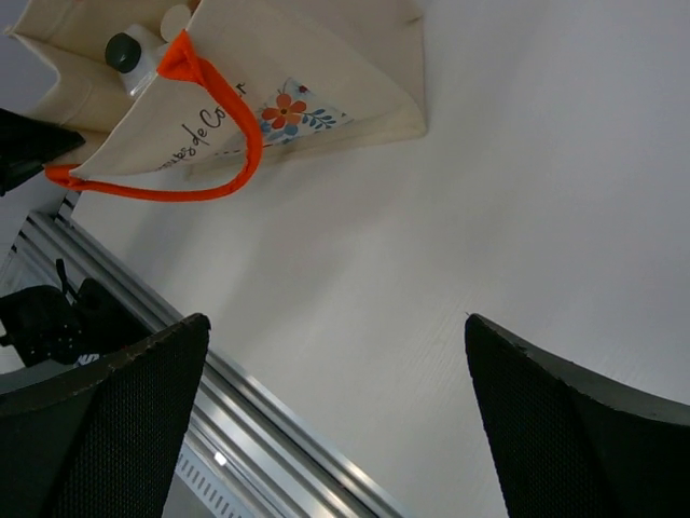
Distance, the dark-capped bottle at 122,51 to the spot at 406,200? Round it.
My estimate is 32 centimeters.
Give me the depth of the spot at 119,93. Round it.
43 centimeters from the camera.
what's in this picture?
A cream canvas bag with orange handles and a floral print sits on a white table with metal rails along its edge, with two dark gripper fingers in the foreground.
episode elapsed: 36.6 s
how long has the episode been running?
36.6 s
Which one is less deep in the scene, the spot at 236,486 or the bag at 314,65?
Pretty sure it's the bag at 314,65.
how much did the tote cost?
Can't tell the tote's price from a photo.
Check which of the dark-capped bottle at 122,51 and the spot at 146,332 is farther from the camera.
Farther: the spot at 146,332
